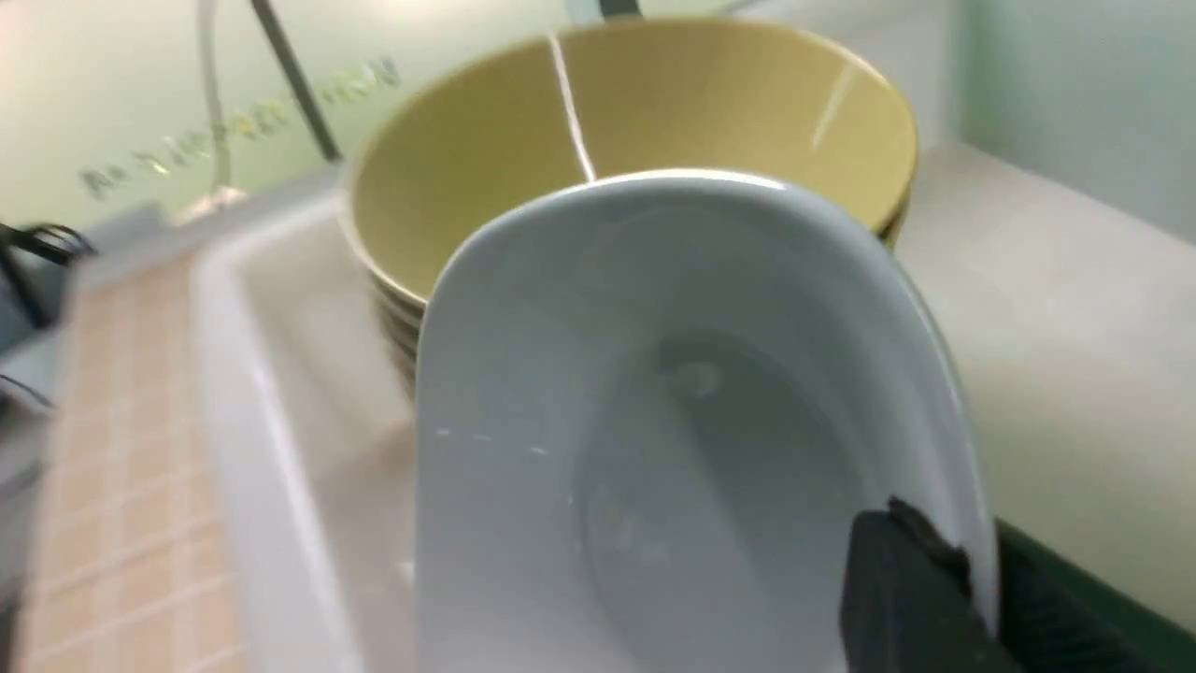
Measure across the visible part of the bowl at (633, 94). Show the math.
True size ≈ 21.2 cm
Opposite edges: (350, 195), (905, 100)
Size in the image = sqrt((905 - 350)^2 + (195 - 100)^2) = 563 px
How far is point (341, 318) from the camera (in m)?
0.43
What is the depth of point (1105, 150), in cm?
50.5
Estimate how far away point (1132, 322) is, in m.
0.47
